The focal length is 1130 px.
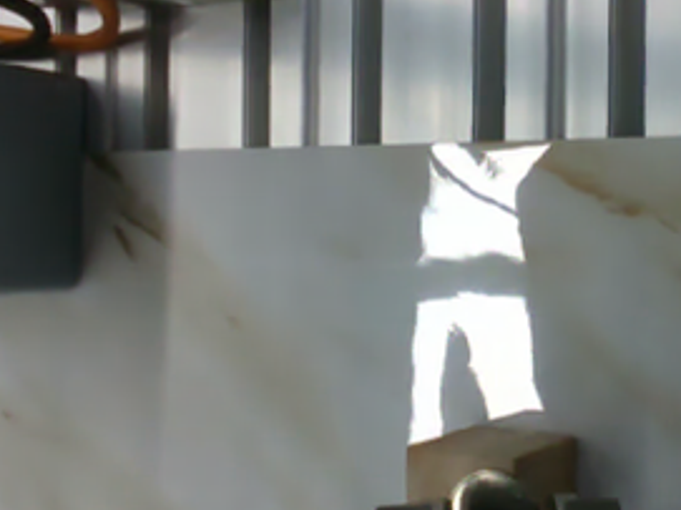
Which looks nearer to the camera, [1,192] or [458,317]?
[458,317]

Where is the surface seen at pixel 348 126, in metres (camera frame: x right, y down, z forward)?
(0.002, -0.037, 0.326)

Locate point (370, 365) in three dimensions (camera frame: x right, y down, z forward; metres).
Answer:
(0.008, 0.031, 0.320)

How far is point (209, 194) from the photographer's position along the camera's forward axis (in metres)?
0.353

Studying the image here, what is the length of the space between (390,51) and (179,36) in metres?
0.079

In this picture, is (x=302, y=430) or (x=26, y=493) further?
(x=26, y=493)

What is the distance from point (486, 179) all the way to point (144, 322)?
129 mm

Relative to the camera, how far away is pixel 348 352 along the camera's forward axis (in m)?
0.324

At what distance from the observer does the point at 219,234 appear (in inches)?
13.83

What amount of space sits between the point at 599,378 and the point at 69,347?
0.611ft

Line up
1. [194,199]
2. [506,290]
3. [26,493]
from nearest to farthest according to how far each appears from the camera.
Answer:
[506,290] → [194,199] → [26,493]

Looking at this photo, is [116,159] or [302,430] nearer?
[302,430]

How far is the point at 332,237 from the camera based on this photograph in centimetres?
32.7

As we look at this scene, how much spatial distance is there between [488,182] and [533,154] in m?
0.015

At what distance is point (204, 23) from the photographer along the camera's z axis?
0.357m

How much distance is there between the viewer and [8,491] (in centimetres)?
40.6

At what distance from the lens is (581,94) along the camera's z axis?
0.929ft

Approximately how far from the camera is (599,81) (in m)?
0.281

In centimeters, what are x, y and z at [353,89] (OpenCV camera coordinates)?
(0.3, -4.7, 32.5)

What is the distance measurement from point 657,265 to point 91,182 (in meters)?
0.194

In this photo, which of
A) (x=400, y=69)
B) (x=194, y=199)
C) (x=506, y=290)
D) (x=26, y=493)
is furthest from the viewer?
(x=26, y=493)

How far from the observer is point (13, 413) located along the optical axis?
0.404 m

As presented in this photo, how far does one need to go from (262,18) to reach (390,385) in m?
0.117
